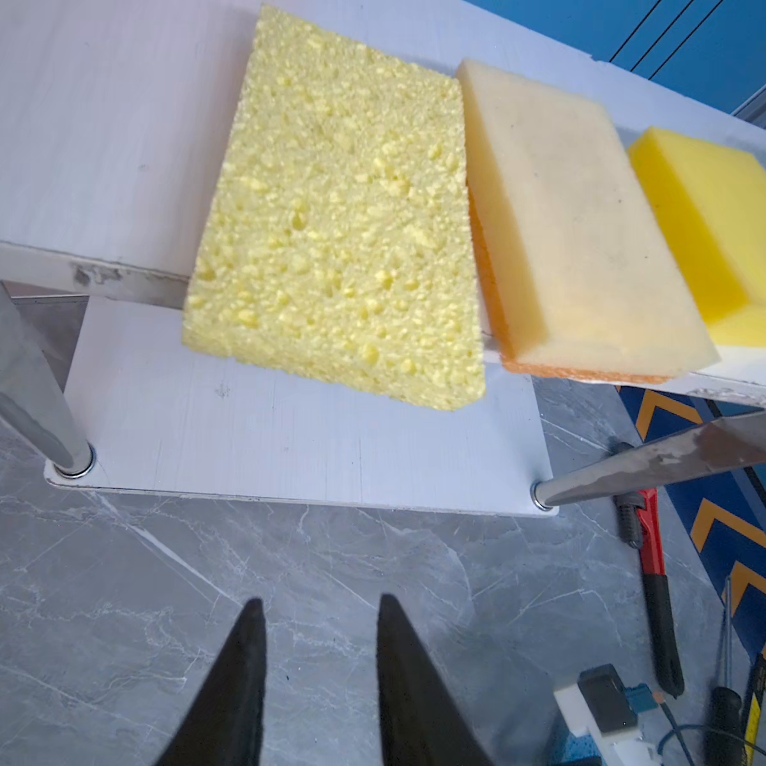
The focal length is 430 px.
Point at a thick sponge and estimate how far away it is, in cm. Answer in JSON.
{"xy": [335, 277], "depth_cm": 10.8}
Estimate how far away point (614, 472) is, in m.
0.39
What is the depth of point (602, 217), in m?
0.15
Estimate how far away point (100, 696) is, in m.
0.34
